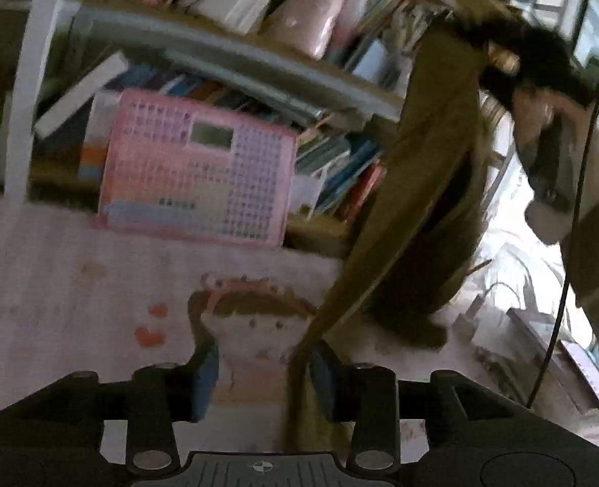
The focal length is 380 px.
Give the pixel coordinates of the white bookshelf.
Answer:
(172, 35)

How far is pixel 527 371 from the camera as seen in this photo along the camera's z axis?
526 millimetres

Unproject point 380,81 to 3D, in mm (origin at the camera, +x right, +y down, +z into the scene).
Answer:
(139, -270, 586)

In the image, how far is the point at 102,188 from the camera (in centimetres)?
47.6

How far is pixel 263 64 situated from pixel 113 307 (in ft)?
1.596

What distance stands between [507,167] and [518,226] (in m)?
0.734

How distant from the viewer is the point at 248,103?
1.970 ft

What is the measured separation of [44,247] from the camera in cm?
39.4

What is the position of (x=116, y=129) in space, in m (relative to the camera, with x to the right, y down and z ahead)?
(-0.257, -0.166, 0.479)

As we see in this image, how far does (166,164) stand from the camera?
523mm

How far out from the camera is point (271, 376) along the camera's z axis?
36.9 centimetres

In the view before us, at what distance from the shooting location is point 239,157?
0.584 meters

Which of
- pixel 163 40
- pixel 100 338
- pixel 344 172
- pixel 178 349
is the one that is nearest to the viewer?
pixel 100 338

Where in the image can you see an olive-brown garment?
(425, 172)

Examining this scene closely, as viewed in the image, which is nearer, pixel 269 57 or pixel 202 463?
pixel 202 463

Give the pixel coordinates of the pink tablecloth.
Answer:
(9,293)

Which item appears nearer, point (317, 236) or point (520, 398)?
point (520, 398)

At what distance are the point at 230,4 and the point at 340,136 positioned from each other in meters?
0.334

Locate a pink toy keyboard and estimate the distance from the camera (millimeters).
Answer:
(197, 172), 550 millimeters

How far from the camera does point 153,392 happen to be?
8.0 cm

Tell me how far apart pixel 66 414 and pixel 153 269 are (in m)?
0.408
